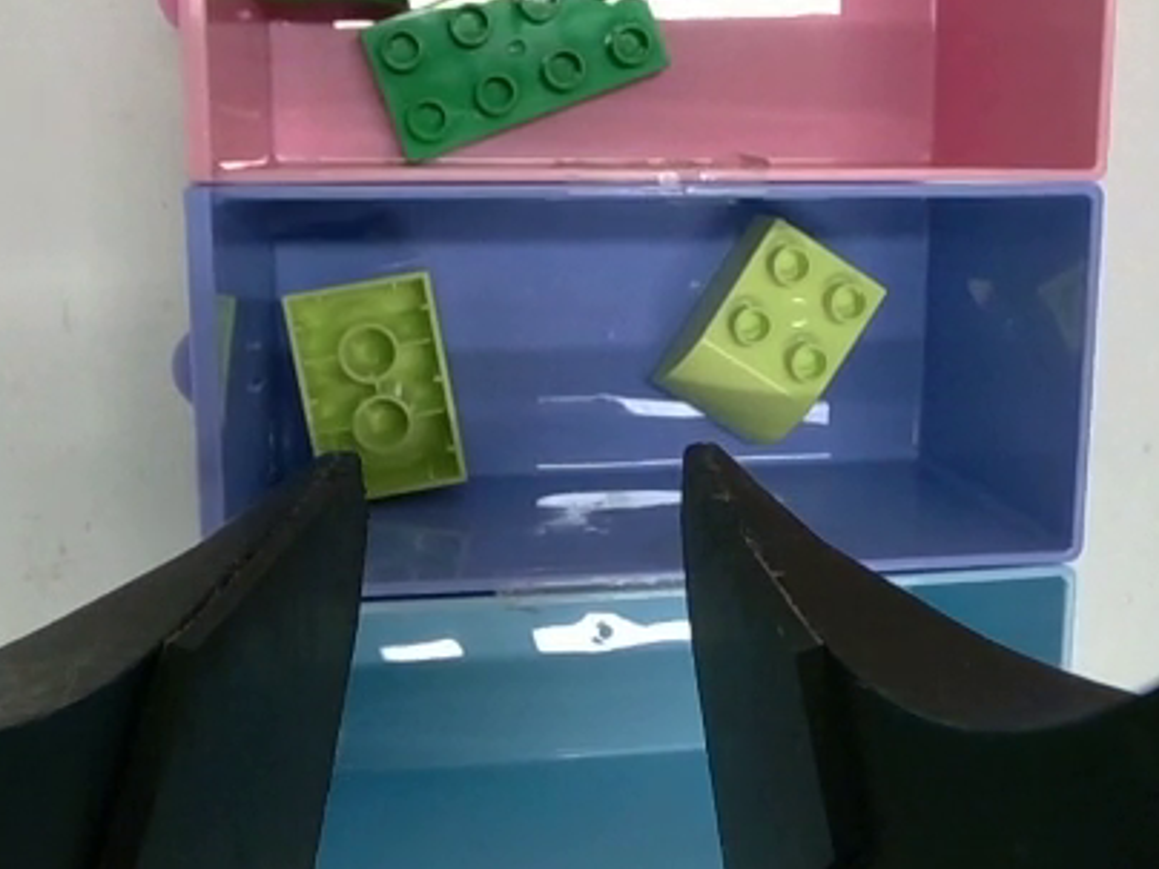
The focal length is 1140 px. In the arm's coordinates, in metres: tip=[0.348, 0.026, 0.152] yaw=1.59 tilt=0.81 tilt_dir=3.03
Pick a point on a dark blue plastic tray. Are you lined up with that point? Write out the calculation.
Dark blue plastic tray: pixel (942, 454)
Spot straight below the gripper: (474, 370)
Gap right in the picture ≈ 0.112 m
Gap up in the picture ≈ -0.022 m
Picture right, in the arm's axes = (cos(yaw), sin(yaw)) = (cos(1.59), sin(1.59)) = (-0.019, 1.000)
Picture up, in the arm's axes = (-sin(yaw), cos(yaw)) = (-1.000, -0.019)
Move = gap right × picture right + gap up × picture up = 0.112 × (-0.019, 1.000) + (-0.022) × (-1.000, -0.019) = (0.020, 0.112) m
New position = tip + move = (0.348, 0.026) + (0.020, 0.112) = (0.368, 0.138) m
Length of the move = √(0.020² + 0.112²) = 0.114 m
Lined up (within 0.02 m)? 0.114 ≥ 0.02, so no
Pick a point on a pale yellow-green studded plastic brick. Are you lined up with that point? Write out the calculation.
Pale yellow-green studded plastic brick: pixel (764, 345)
Spot straight below the gripper: (474, 370)
Gap right in the picture ≈ 0.064 m
Gap up in the picture ≈ 0.007 m
Picture right, in the arm's axes = (cos(yaw), sin(yaw)) = (cos(1.59), sin(1.59)) = (-0.019, 1.000)
Picture up, in the arm's axes = (-sin(yaw), cos(yaw)) = (-1.000, -0.019)
Move = gap right × picture right + gap up × picture up = 0.064 × (-0.019, 1.000) + 0.007 × (-1.000, -0.019) = (-0.008, 0.064) m
New position = tip + move = (0.348, 0.026) + (-0.008, 0.064) = (0.340, 0.090) m
Length of the move = √((-0.008)² + 0.064²) = 0.064 m
Lined up (within 0.02 m)? 0.064 ≥ 0.02, so no
